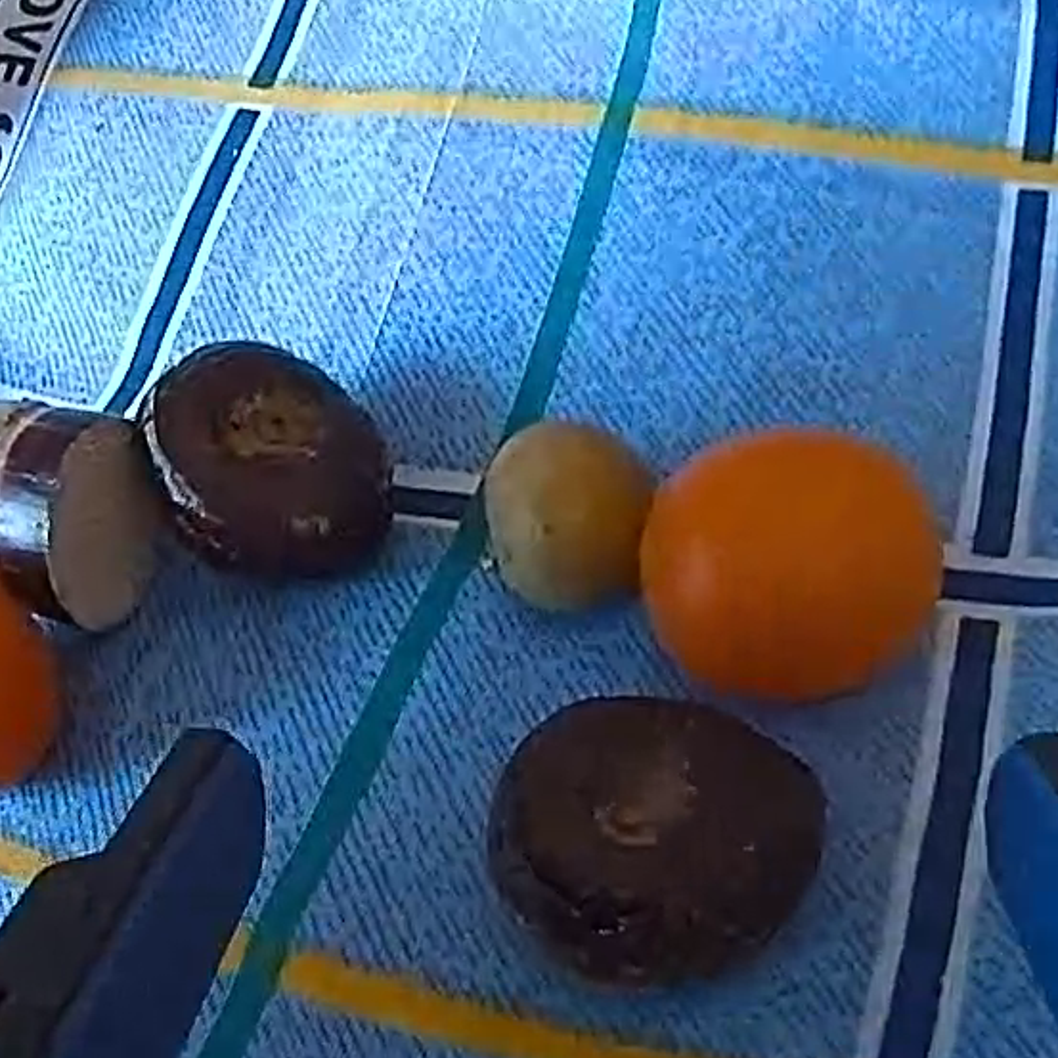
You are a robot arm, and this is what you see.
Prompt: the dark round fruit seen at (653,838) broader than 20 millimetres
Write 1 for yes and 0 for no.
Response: 1

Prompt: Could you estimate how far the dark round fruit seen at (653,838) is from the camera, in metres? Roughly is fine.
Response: about 0.12 metres

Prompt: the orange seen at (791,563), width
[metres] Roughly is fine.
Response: about 0.04 metres

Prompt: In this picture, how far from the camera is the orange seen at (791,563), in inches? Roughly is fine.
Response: about 6 inches

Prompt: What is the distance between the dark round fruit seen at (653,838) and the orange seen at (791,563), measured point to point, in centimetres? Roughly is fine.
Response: about 4 centimetres

